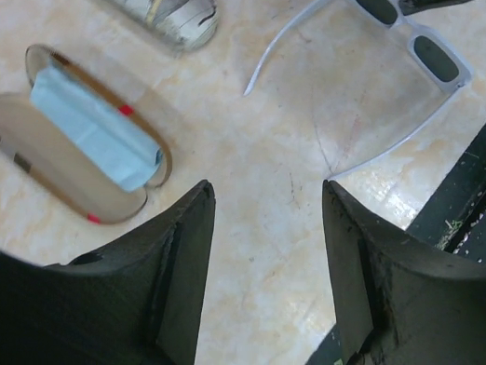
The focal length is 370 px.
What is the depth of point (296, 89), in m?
0.342
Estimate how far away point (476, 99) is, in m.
0.344
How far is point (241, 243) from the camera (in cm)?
30.9
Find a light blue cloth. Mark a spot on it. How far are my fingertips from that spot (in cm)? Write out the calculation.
Where the fingertips would meet: at (268, 190), depth ≈ 14.9 cm
Light blue cloth: at (115, 144), depth ≈ 31.2 cm
Ahead = object depth - fingertip depth = 31.2 - 14.9 = 16.3 cm
Right of the fingertips ≈ -13.1 cm
Down from the fingertips ≈ -1.8 cm
Total distance = sqrt(ahead^2 + right^2 + down^2) = sqrt(16.3^2 + (-13.1)^2 + (-1.8)^2) = 21.0 cm
